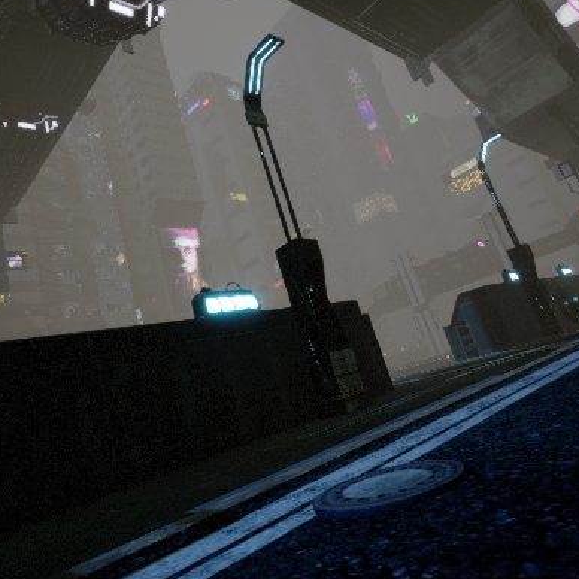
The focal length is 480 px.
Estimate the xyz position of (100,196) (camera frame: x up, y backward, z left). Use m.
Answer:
(14.20, -69.19, 28.69)

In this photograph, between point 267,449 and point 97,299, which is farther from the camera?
point 97,299

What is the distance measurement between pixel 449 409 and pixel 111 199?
73.1m

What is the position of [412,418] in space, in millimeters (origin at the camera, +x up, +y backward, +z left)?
(-1188, -4727, -1133)

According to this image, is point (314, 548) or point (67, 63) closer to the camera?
point (314, 548)

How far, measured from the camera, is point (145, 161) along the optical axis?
7309cm

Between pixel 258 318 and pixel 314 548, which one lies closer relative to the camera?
pixel 314 548

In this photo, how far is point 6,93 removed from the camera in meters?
20.9

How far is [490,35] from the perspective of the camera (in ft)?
76.6

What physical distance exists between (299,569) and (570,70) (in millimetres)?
29495

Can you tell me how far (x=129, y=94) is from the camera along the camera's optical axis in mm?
75228

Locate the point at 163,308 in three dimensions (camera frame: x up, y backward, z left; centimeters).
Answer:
(-260, -7062, 1905)

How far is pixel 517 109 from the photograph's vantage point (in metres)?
26.7

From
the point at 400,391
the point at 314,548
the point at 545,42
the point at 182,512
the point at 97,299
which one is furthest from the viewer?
the point at 97,299

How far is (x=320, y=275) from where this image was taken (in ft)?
28.5

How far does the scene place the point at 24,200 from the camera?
58.1 metres

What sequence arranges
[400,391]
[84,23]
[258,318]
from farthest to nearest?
[84,23]
[400,391]
[258,318]

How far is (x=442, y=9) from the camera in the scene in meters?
20.4

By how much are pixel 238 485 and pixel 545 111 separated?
28.6 metres

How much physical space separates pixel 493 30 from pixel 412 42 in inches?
176

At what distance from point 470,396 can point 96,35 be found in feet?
57.7

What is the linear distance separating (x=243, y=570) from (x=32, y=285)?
62.1 metres

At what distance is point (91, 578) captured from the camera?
7.71 ft
